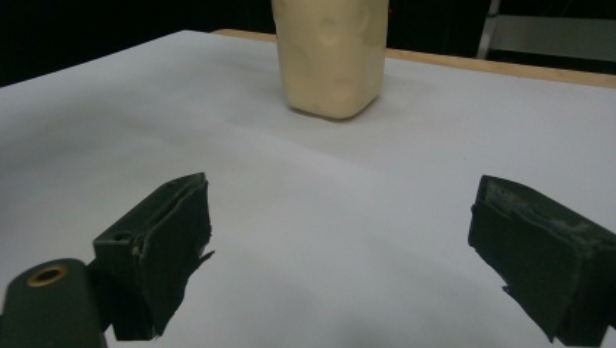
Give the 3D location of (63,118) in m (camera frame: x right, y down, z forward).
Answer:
(-0.278, -0.063, 0.356)

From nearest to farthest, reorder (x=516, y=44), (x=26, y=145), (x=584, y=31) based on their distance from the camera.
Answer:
(x=26, y=145), (x=584, y=31), (x=516, y=44)

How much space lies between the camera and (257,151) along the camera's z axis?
27.0cm

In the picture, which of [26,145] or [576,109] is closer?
[576,109]

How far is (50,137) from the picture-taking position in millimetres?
323

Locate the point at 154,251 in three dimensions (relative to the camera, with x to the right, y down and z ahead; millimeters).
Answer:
(-31, 16, 64)

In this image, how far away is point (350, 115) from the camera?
29.1 cm

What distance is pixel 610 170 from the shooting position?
0.707ft

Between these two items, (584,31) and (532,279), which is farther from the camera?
(584,31)

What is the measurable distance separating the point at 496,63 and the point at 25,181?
0.548 metres

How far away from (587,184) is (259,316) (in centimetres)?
22.4

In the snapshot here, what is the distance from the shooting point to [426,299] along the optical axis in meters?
0.156

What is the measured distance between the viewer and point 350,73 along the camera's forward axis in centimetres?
26.4

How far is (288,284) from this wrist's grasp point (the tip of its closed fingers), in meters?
0.079

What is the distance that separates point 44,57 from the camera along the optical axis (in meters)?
0.651

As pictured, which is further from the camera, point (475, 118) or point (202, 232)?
point (475, 118)

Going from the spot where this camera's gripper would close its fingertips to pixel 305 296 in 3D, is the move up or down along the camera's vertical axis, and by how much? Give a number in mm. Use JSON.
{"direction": "down", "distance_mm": 57}

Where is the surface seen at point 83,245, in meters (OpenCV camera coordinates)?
(-0.144, 0.046, 0.201)

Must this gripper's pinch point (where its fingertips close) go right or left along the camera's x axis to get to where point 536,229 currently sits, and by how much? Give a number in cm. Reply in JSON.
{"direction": "right", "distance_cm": 4.2}

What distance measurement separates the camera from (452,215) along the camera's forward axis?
0.644ft

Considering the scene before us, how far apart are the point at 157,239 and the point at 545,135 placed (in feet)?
0.974

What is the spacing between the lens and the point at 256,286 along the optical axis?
0.555 feet

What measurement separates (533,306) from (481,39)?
171.4 centimetres

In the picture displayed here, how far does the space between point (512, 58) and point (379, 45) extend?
161.7 cm

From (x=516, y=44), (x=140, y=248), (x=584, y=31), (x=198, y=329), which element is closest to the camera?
(x=140, y=248)

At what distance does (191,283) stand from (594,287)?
16.9 centimetres

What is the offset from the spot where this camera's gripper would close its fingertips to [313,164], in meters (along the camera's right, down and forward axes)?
(-0.004, -0.014, 0.138)
